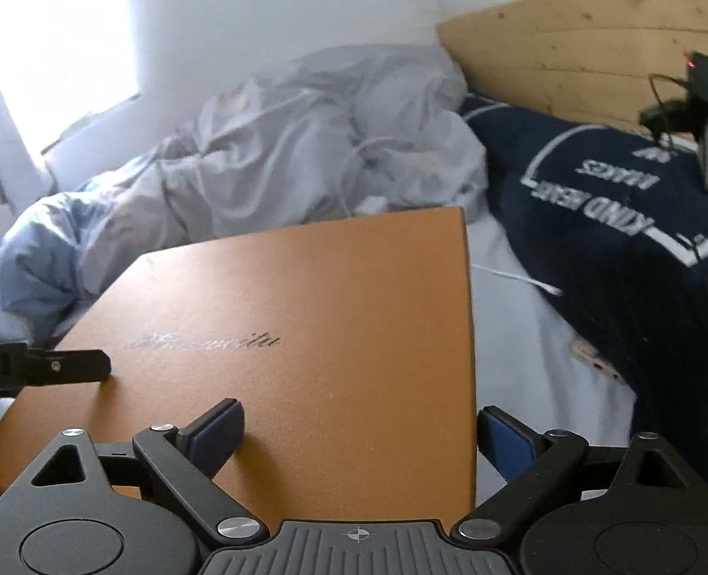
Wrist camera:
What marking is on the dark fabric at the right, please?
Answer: White lettering and white lines
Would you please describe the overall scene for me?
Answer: A black gripper is in front of a flat, orange-brown object on a bed with pale bedding. Behind it are a crumpled cover and a wooden headboard, with dark navy fabric on the right. Bright light comes in from the upper left.
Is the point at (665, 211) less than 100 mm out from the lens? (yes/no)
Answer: No.
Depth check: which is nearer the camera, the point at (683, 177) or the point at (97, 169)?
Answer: point at (683, 177)
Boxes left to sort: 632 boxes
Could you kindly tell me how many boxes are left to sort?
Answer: There are 632 boxes left to sort.
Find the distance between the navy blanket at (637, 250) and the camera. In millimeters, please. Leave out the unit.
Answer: 266
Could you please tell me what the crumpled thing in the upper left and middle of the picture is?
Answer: It is a rumpled, pale grey-blue duvet or blanket.
